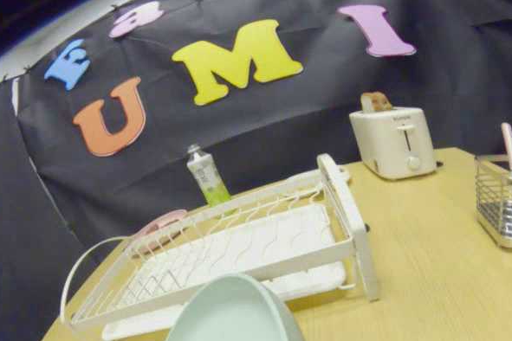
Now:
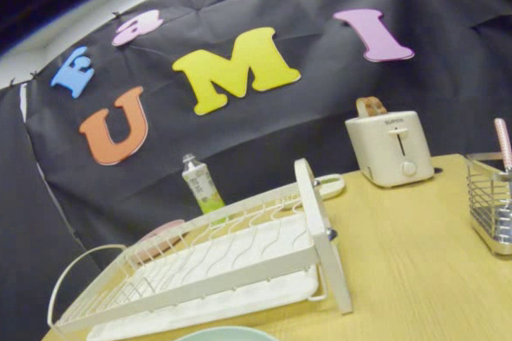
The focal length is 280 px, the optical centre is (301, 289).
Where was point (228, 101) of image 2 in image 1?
[229, 92]
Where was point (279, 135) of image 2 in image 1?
[280, 126]
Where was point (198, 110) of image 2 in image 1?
[198, 100]
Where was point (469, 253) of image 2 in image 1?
[477, 245]
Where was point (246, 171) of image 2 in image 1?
[247, 161]
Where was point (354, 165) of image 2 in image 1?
[356, 157]
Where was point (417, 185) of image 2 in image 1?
[420, 178]
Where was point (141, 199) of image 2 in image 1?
[138, 189]
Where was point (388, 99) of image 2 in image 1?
[390, 94]
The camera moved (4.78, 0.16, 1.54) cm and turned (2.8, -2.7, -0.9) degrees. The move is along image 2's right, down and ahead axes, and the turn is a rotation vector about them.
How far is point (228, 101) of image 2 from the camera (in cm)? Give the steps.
Match in image 1: (229, 92)
Lens distortion: too large to triangulate
Depth by eye: about 66.5 cm
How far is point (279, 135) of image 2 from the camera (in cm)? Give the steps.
Match in image 1: (280, 126)
Lens distortion: too large to triangulate
Depth by eye: about 74.4 cm
